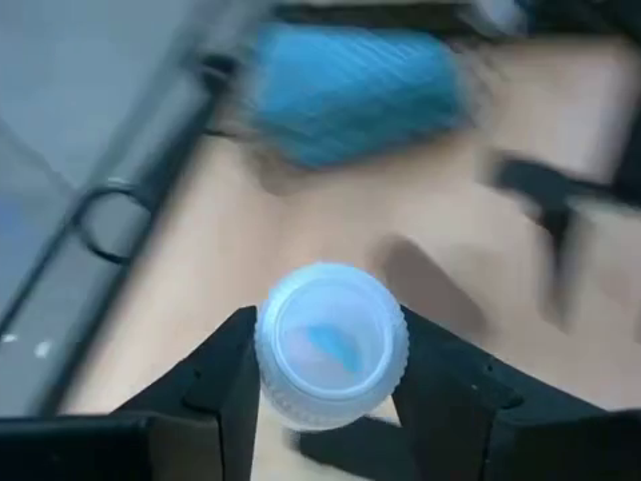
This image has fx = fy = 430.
In this photo, does the small white bottle at pixel x=329, y=344 lie less than 6 inches from the point the shot was taken from?
Yes
What's the camera's distance to the spot at x=257, y=374? Reply in plain English.
Close to 3.4 inches.
Between the spot at x=553, y=74 and the spot at x=83, y=123, which is at greater depth? Reply in plain English.
The spot at x=83, y=123 is the farther one.
Compute the norm of the vector from the small white bottle at pixel x=329, y=344 to the spot at x=257, y=374. Reply in plain English.
I'd say 0.6 inches.
